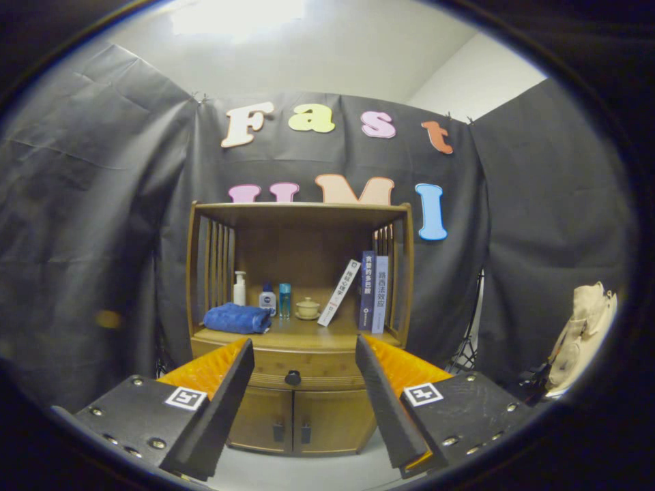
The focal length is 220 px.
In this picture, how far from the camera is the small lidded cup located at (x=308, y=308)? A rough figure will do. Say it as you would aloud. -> seventy-one centimetres
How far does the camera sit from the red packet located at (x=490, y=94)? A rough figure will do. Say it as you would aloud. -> red packet not found
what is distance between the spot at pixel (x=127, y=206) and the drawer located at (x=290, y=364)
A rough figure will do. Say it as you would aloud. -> eighty-one centimetres
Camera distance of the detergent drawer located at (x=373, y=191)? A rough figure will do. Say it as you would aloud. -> not found
